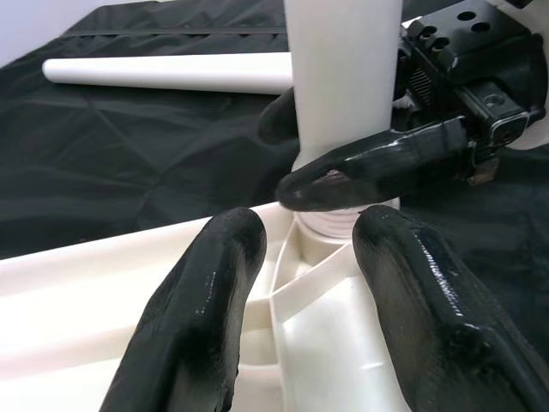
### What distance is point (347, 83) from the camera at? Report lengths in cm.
About 11.9 cm

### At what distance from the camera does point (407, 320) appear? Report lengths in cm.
About 6.7 cm

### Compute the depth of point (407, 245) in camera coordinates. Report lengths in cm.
About 7.0 cm

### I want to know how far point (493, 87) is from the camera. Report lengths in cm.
About 12.2 cm

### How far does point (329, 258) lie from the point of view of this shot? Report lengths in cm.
About 14.8 cm

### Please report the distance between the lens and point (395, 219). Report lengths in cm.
About 8.4 cm

